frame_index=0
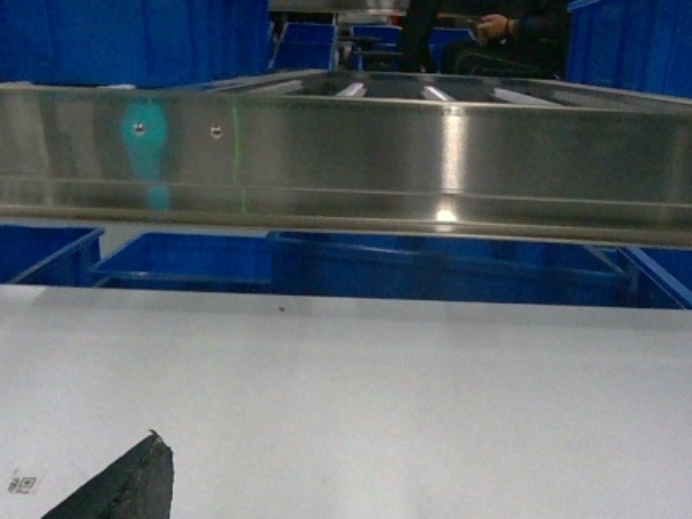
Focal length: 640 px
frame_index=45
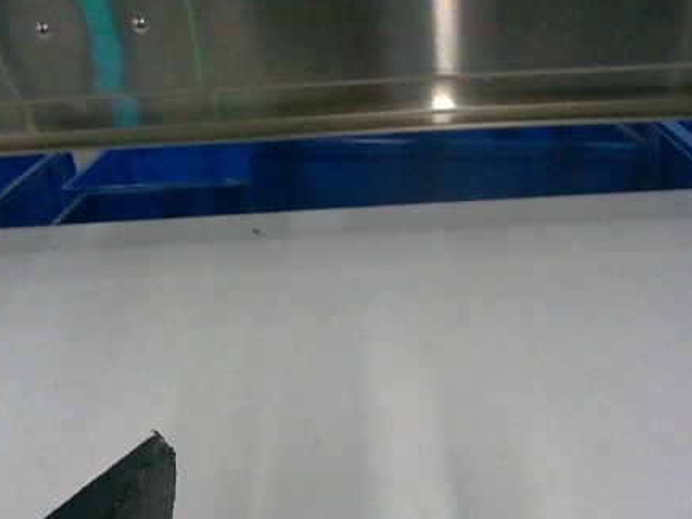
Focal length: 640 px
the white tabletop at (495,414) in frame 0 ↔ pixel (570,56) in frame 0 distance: 37.7 inches.
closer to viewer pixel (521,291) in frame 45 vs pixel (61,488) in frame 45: Pixel (61,488) in frame 45.
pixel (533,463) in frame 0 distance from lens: 15.1 inches.
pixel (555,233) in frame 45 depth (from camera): 17.9 inches.
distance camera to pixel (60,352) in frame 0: 19.4 inches.
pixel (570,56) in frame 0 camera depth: 47.0 inches.
